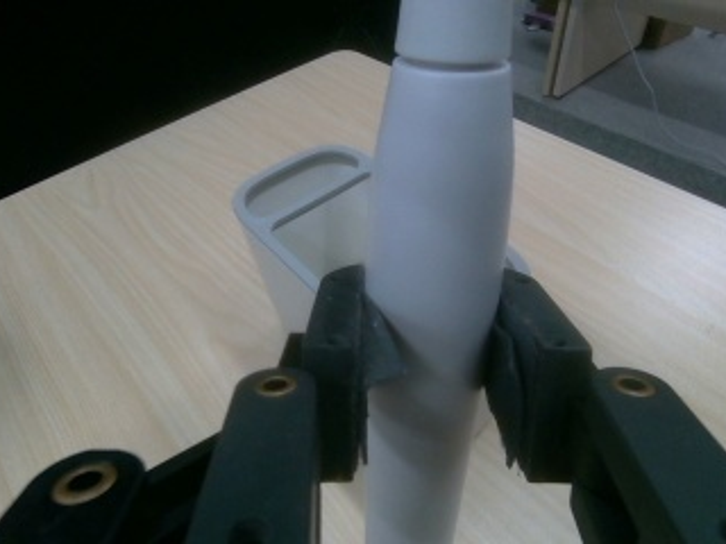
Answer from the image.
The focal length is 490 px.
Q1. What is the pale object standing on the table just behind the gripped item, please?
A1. An open-topped container with a divider.

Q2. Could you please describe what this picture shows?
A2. A black two-fingered gripper is holding a smooth, pale, rounded upright object above a light wood-grain table, with a pale open-topped container behind it.

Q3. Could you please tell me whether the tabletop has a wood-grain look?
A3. Yes, it does.

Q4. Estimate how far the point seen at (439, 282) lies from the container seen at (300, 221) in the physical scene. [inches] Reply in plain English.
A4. Around 6.8 inches, point to point.

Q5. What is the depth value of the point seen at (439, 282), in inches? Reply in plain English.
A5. Depth: 3.2 inches.

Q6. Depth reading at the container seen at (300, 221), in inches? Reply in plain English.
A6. 9.7 inches from the camera.

